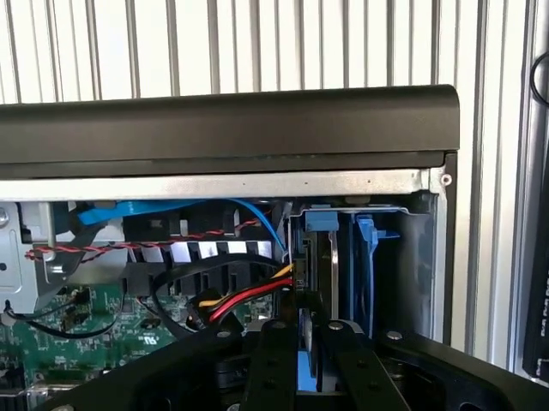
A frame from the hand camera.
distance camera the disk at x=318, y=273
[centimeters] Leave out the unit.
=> 17.7
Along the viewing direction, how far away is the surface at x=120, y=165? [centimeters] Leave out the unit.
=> 15.9
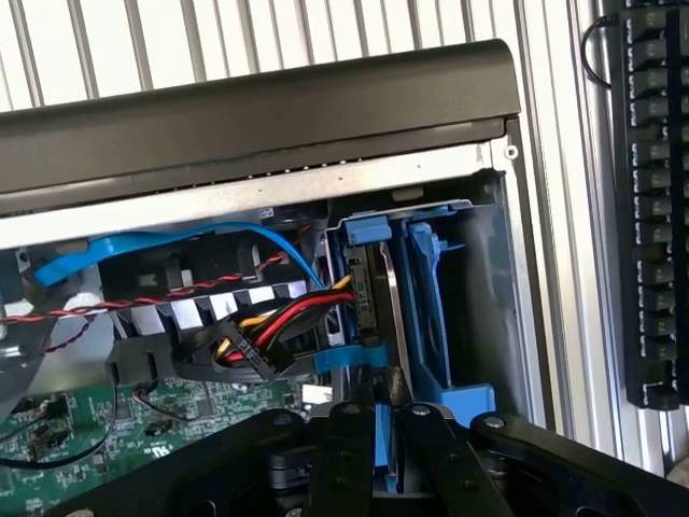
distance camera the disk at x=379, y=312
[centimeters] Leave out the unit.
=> 17.3
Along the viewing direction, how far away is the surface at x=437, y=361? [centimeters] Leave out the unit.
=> 20.3
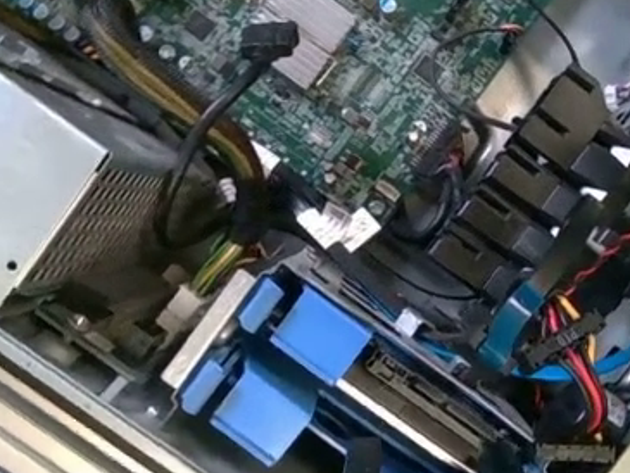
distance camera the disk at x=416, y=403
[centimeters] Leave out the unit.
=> 22.3
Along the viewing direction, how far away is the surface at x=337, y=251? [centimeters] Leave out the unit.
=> 29.3
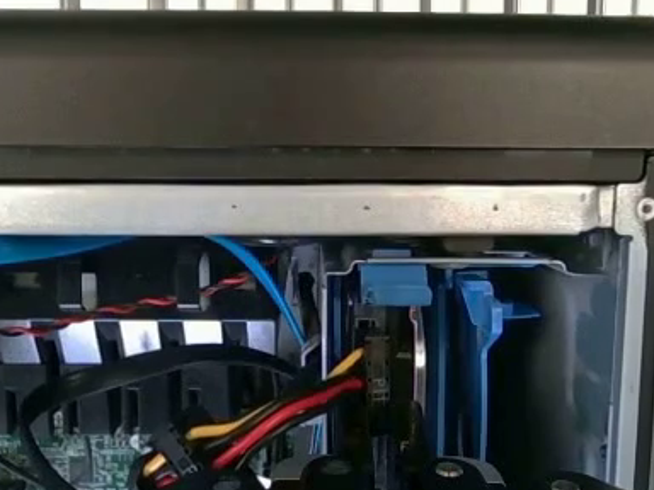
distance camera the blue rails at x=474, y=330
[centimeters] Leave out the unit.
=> 19.2
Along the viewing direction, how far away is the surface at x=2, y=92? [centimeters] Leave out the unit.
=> 13.8
